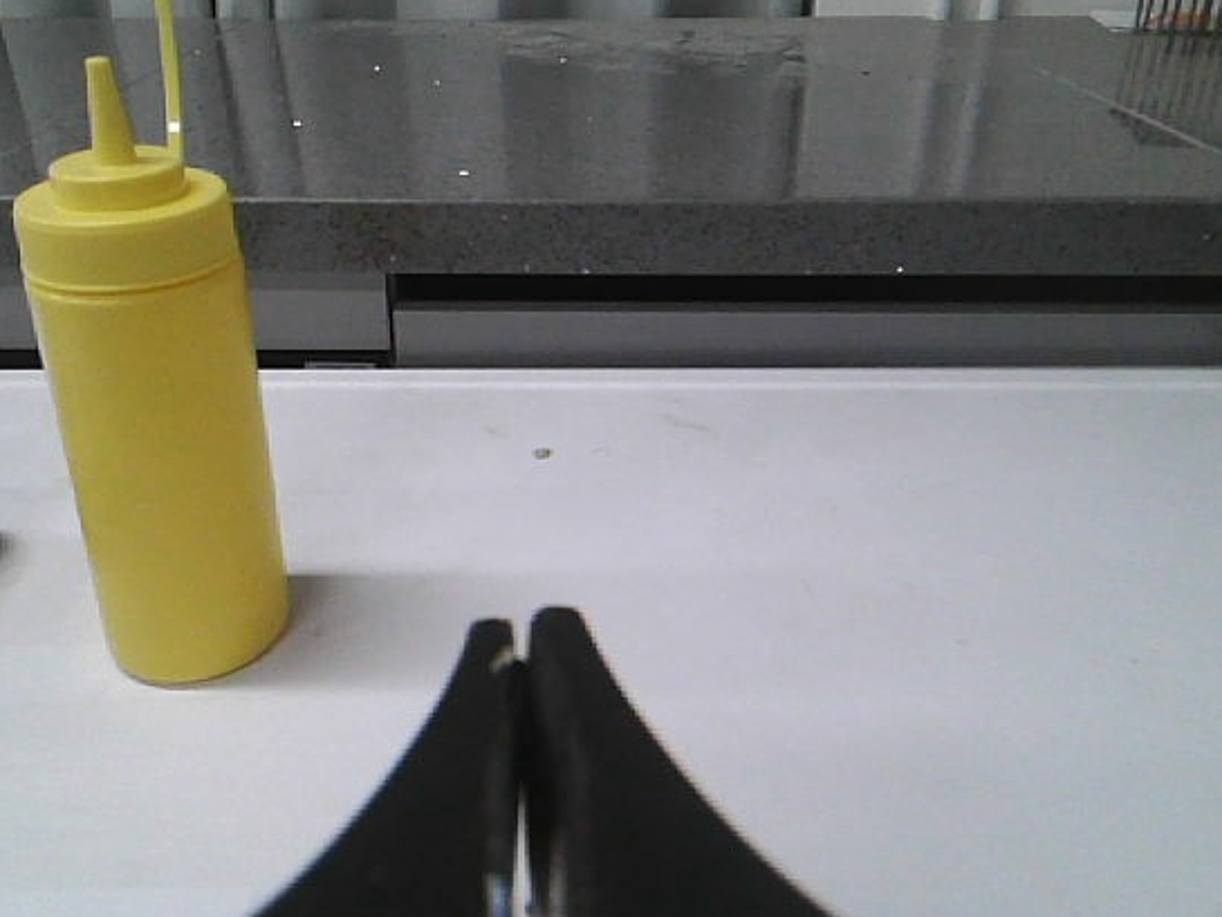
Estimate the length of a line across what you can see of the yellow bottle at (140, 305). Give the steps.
Real size ≈ 19.7 cm
Edge pixels: (93, 56), (212, 679)
Size in pixels = √((212 − 93)² + (679 − 56)²) = 634 px
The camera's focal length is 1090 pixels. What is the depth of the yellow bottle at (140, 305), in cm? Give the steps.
Distance = focal length × real size / size in pixels = 1090 × 19.7 / 634 = 33.9 cm
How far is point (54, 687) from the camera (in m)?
0.365
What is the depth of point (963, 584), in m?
0.408
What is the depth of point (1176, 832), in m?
0.306
